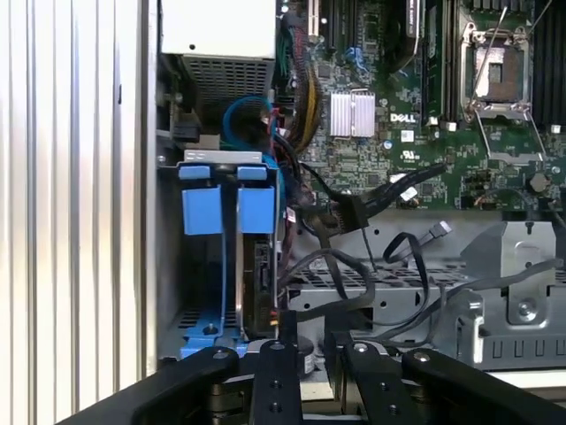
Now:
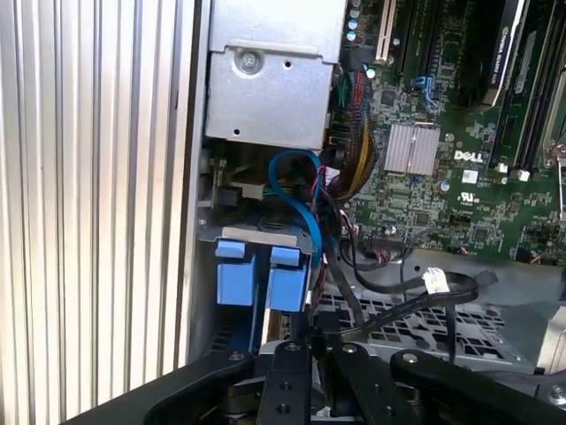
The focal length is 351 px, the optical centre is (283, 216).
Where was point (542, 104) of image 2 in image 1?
[452, 68]
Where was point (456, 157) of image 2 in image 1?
[392, 119]
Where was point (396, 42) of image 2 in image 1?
[324, 20]
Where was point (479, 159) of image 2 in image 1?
[412, 120]
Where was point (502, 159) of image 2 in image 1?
[431, 114]
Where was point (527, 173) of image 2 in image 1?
[454, 124]
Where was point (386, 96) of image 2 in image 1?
[322, 69]
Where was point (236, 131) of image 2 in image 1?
[192, 46]
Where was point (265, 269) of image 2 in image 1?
[232, 200]
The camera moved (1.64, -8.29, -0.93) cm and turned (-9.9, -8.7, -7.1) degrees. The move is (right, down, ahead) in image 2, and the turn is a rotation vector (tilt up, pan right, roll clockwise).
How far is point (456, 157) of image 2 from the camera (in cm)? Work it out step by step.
Same point in image 1: (392, 119)
Lens distortion: small
Corrected for the turn = (392, 119) rotated by (9.9, 8.7, 7.1) degrees = (481, 61)
Parallax in y = 61 - 157 = -96 px
Pixels from centre = 61 - 216 = -155 px
Depth = (focal length · move down - pixels from centre · move ahead) / parallax = (351 · (-8.29) - (-155) · (-0.93)) / (-96) = (-2909.79 - 144.15) / (-96) = -3053.94 / (-96) = 31.8 cm
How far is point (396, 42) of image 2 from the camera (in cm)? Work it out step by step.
Same point in image 1: (324, 20)
Lens distortion: small
Corrected for the turn = (324, 20) rotated by (9.9, 8.7, 7.1) degrees = (421, -67)
Parallax in y = -67 - 42 = -109 px
Pixels from centre = -67 - 216 = -283 px
Depth = (focal length · move down - pixels from centre · move ahead) / parallax = (351 · (-8.29) - (-283) · (-0.93)) / (-109) = (-2909.79 - 263.19) / (-109) = -3172.98 / (-109) = 29.1 cm
